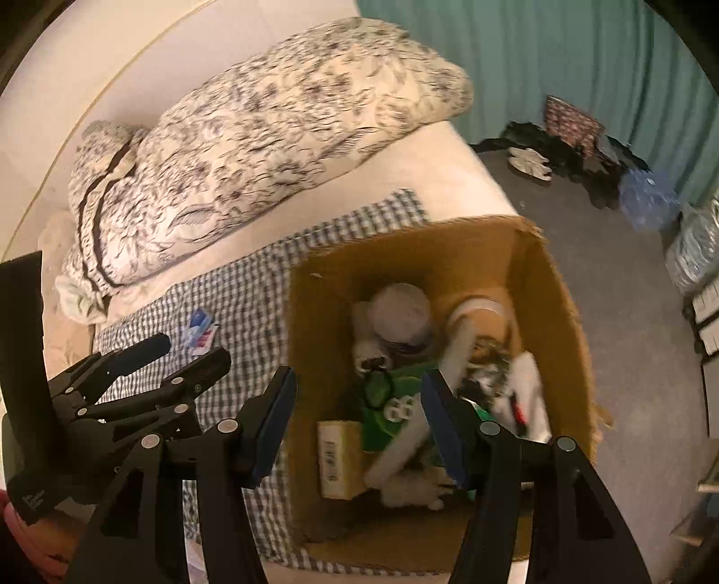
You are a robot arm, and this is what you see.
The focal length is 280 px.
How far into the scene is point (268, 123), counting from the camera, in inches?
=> 18.3 in.
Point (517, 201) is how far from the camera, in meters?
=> 1.040 m.
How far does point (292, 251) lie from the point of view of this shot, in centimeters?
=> 44.6 cm.
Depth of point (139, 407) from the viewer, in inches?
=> 3.8 in.
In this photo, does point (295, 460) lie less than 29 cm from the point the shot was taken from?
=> Yep.
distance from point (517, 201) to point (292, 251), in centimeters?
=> 107.2 cm.
